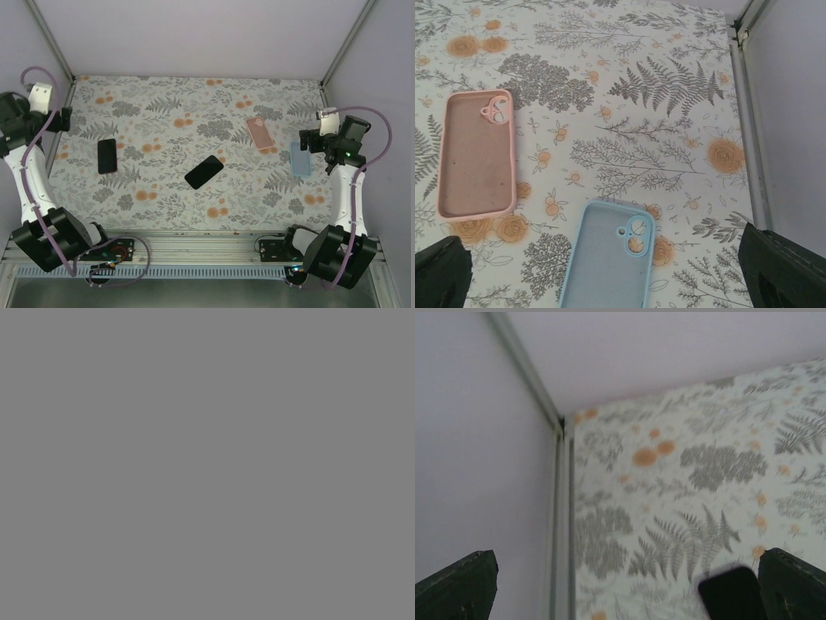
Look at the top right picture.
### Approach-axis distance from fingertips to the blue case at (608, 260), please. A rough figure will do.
About 14 cm, forward only.

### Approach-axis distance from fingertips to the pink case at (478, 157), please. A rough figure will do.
About 21 cm, forward only.

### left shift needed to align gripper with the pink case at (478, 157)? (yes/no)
yes

